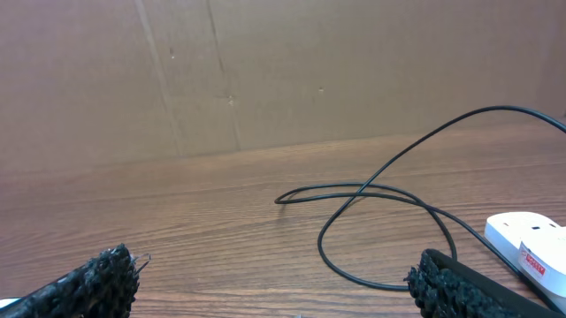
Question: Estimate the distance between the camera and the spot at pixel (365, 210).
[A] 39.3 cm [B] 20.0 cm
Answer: A

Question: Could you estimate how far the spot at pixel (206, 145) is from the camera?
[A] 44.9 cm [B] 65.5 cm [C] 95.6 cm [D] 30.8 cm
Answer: B

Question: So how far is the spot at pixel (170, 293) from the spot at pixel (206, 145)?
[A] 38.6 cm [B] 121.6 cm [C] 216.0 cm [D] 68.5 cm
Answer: A

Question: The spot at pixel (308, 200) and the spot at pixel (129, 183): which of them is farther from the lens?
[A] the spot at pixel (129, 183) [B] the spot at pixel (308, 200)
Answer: A

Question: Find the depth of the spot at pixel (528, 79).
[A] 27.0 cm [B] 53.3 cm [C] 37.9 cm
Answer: B

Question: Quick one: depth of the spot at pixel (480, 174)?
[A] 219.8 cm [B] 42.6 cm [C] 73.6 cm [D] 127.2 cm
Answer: B

